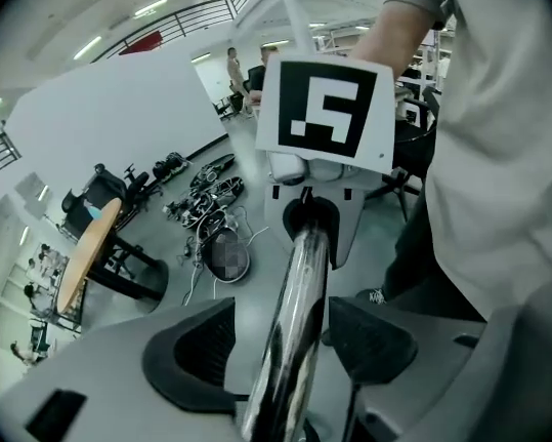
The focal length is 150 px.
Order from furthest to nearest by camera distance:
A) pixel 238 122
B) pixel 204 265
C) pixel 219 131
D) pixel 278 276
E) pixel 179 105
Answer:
pixel 238 122, pixel 219 131, pixel 179 105, pixel 204 265, pixel 278 276

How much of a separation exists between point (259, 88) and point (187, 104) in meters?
2.207

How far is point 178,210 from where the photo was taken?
1.856m

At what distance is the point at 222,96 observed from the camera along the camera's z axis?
169.60 inches

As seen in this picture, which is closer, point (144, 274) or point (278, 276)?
point (278, 276)

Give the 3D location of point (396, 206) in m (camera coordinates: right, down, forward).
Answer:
(0.944, -0.116, 1.020)

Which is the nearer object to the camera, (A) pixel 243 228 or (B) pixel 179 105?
(A) pixel 243 228

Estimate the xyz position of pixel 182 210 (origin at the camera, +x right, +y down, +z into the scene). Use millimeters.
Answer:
(-1198, -134, 1834)

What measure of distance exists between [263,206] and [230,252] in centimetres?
57.0

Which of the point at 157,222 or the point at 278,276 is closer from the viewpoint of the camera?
the point at 278,276

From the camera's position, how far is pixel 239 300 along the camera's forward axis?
0.971 meters

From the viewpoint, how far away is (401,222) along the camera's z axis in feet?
3.063

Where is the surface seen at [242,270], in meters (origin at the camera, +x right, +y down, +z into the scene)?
(-0.236, 0.340, 1.034)

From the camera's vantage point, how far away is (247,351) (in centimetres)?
75.5

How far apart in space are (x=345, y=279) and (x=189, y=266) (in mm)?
1272

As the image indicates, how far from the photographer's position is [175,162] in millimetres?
2598

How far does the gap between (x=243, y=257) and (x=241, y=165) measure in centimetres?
151.7

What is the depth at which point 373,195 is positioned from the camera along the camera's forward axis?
1029 mm

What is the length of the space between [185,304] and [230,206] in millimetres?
1008

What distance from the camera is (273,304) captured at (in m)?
0.900

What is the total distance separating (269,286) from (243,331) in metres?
0.336

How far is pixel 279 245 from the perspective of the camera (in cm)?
115.0

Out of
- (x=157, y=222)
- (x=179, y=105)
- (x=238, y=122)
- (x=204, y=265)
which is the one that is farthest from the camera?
(x=238, y=122)
